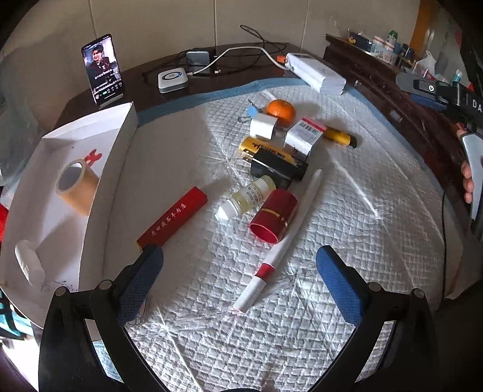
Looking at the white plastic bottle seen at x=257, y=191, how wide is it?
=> I'd estimate 20 millimetres.
